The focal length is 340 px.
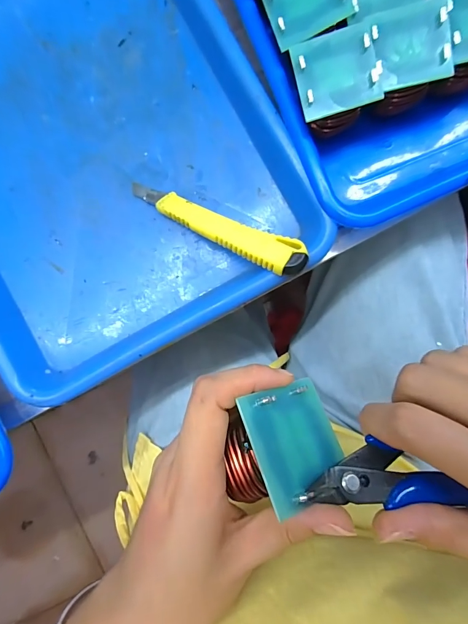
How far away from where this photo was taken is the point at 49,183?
0.862 feet

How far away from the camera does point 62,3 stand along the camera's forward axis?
0.265 meters

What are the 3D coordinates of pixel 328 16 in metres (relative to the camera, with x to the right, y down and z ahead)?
(0.057, -0.177, 0.206)

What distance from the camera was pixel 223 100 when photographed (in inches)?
10.01

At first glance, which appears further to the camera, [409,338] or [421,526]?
[409,338]

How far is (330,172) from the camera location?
24.4 cm

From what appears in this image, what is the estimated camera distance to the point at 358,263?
331 mm

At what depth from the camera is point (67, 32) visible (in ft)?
0.867

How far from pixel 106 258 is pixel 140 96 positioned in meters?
0.126

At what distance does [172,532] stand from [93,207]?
225 mm

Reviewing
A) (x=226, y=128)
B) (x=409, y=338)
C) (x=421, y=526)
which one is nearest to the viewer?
(x=421, y=526)

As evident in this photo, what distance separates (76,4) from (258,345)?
0.348 meters

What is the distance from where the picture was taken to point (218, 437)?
135 mm

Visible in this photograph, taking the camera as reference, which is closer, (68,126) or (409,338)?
(68,126)

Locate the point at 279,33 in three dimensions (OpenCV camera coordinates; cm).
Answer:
(2.8, -17.1, 21.1)

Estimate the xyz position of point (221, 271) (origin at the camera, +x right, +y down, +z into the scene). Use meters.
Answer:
(-0.009, -0.030, 0.252)

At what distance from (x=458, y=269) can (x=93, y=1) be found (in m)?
0.379

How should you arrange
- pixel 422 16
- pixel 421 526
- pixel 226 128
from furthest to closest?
pixel 226 128, pixel 422 16, pixel 421 526

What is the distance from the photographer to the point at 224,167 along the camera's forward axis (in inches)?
10.08

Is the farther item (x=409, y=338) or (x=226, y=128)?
(x=409, y=338)

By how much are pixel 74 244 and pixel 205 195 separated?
10.6 cm

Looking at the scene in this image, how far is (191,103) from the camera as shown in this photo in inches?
10.13

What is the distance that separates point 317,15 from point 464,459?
24.8 centimetres
